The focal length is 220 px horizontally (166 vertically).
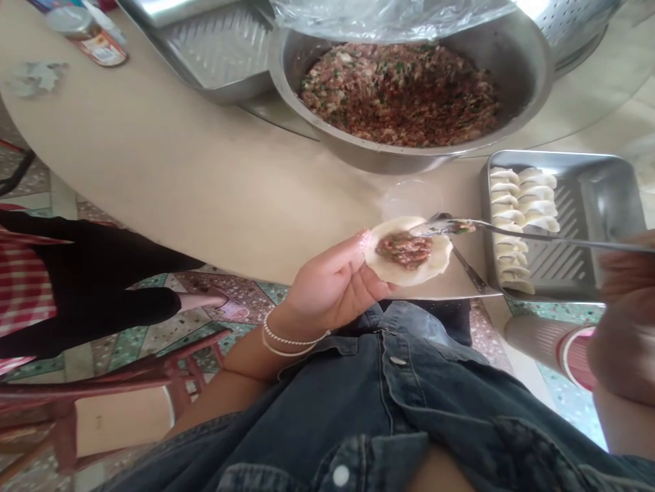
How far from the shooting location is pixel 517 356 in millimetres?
923

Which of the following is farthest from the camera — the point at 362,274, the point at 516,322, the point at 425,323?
the point at 516,322

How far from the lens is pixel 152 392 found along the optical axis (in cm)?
71.4

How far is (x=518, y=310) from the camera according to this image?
950 mm

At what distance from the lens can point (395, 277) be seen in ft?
0.550

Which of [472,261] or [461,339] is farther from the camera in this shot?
[461,339]

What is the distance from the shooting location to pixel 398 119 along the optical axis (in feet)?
0.890

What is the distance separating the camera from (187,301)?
1142mm

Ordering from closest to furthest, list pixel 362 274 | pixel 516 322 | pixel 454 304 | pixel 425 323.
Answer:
pixel 362 274 → pixel 425 323 → pixel 454 304 → pixel 516 322

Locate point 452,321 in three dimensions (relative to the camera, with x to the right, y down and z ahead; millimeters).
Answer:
(274, 220, 440)

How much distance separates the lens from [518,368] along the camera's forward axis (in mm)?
918

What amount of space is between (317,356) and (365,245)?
0.589 feet

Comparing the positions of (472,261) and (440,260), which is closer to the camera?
(440,260)

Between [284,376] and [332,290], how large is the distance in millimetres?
163

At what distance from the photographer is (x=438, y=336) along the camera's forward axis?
1.213 feet

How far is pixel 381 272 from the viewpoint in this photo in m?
0.172

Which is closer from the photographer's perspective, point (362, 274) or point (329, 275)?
point (329, 275)

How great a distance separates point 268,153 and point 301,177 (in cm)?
6.6

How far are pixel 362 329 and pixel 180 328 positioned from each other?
1.123 meters

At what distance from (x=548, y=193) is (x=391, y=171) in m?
0.224

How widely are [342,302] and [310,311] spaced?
29 millimetres

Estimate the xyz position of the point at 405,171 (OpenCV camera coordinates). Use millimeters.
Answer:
(101, -128, 266)

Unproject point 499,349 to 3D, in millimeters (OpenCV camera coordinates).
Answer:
(819, 655, 933)
